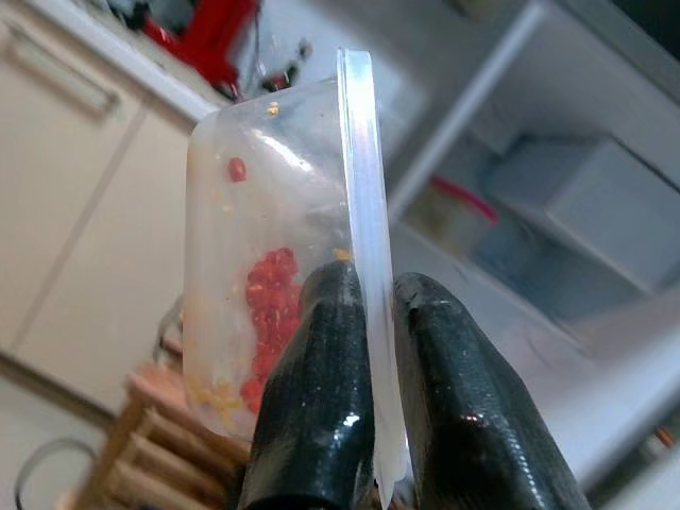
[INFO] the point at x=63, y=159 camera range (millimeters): 837
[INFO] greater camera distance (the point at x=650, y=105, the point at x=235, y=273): point at x=650, y=105
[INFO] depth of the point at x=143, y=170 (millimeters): 839
